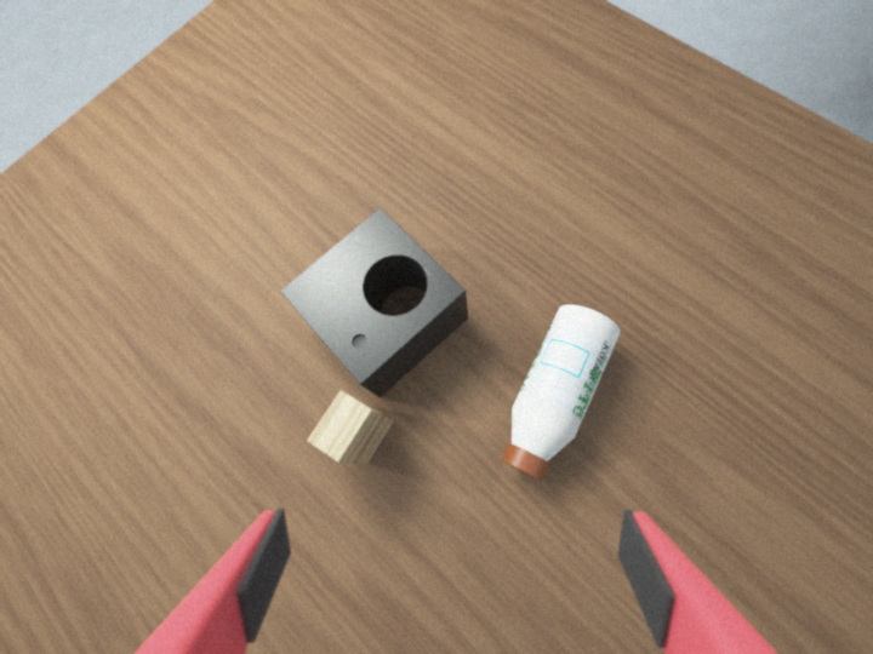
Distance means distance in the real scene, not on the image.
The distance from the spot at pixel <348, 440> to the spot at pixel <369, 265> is 12.3 centimetres.
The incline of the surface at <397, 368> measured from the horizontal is 90 deg.
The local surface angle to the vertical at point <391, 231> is 90 deg.
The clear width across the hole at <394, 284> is 4.7 centimetres.
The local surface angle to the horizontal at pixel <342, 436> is 0 deg.
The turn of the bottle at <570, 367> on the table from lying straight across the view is 62 deg.
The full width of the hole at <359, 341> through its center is 1.1 centimetres.
